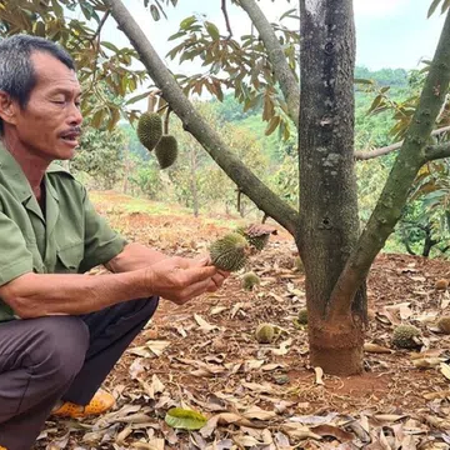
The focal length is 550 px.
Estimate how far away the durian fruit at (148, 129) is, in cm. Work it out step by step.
Edge pixels: (150, 112), (150, 151)
Actual size ≈ 15.0 cm
Apparent size = 151 − 112 = 39 px
Distance from the camera = focal length × actual size / apparent size = 550 × 15.0 / 39 = 211.5 cm
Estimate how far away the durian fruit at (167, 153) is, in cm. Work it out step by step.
Edge pixels: (166, 134), (166, 168)
Actual size ≈ 13.7 cm
Apparent size = 168 − 134 = 34 px
Distance from the camera = focal length × actual size / apparent size = 550 × 13.7 / 34 = 221.6 cm
